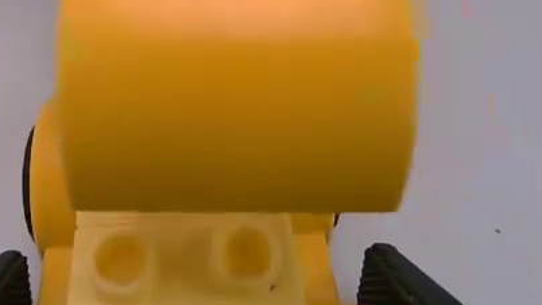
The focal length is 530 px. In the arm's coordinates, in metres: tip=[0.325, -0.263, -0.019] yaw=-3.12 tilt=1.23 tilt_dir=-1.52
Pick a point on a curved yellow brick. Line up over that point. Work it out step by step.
Curved yellow brick: at (229, 69)
Spot straight below the gripper: (196, 278)
Gap right in the image ≈ 0.008 m
Gap up in the image ≈ -0.007 m (as if seen from straight overhead; perspective puts the point's pixel above the landing spot)
Image right, in the arm's axes = (cos(yaw), sin(yaw)) = (cos(-3.12), sin(-3.12)) = (-1.000, -0.022)
Image up, in the arm's axes = (-sin(yaw), cos(yaw)) = (0.022, -1.000)
Move = gap right * image right + gap up * image up = 0.008 * (-1.000, -0.022) + (-0.007) * (0.022, -1.000) = (-0.008, 0.007) m
Goal = tip + move = (0.325, -0.263) + (-0.008, 0.007) = (0.317, -0.256) m
Distance to move = sqrt((-0.008)^2 + 0.007^2) = 0.011 m
Lined up to begin with (within 0.02 m)? 0.011 < 0.02, so yes
